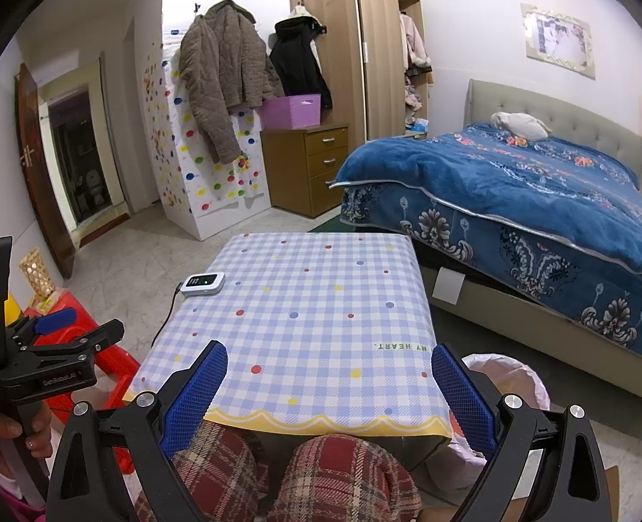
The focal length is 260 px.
<question>What's the depth to pixel (281, 370)? Report lengths in meters. Number only.</question>
<answer>0.34</answer>
<question>Which of pixel (383, 442) or pixel (450, 123) is the shorter distance from the camera?</question>
<answer>pixel (383, 442)</answer>
<question>Distance of pixel (161, 190) from the lens? Report lengths in meters. Number only.</question>
<answer>1.87</answer>
<question>Determine the additional camera distance of pixel (439, 109) over pixel (325, 480). Report lengths in meters. Number only.</question>
<answer>1.95</answer>
